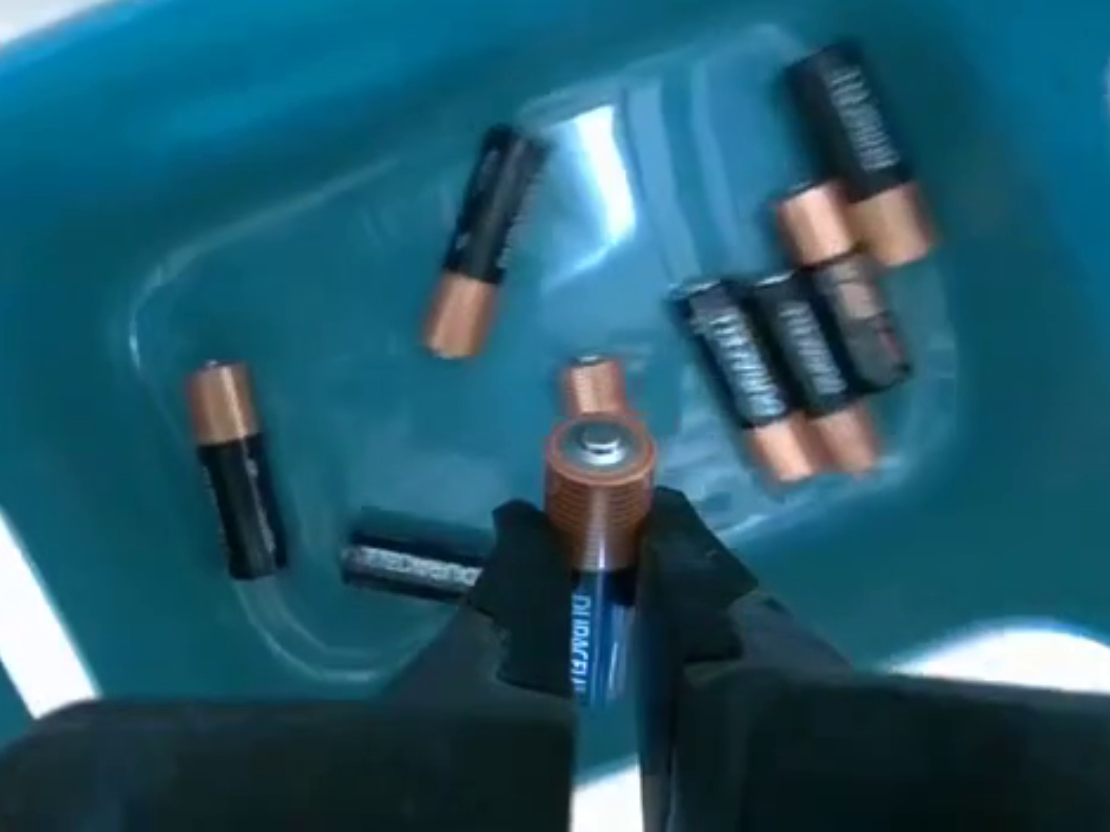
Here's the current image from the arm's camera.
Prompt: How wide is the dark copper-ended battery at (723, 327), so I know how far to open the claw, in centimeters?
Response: Probably around 1.3 cm.

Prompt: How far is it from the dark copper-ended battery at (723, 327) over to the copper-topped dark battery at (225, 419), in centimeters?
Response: 11.1 cm

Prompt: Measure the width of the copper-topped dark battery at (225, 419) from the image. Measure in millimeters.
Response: I'd put it at 14 mm.

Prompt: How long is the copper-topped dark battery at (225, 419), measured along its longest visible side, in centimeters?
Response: around 4.9 cm

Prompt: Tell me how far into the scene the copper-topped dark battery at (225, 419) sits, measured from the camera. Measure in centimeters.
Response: I'd estimate 16.8 cm.

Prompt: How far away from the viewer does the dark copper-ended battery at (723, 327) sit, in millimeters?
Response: It's about 168 mm away.

